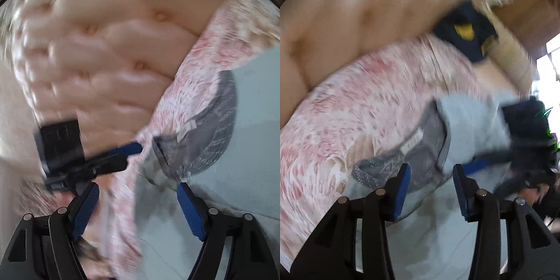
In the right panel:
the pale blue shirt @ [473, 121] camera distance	265 mm
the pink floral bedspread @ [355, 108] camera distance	174 mm
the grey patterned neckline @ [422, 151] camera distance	184 mm
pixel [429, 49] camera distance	332 mm
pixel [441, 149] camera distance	199 mm
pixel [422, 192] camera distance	161 mm
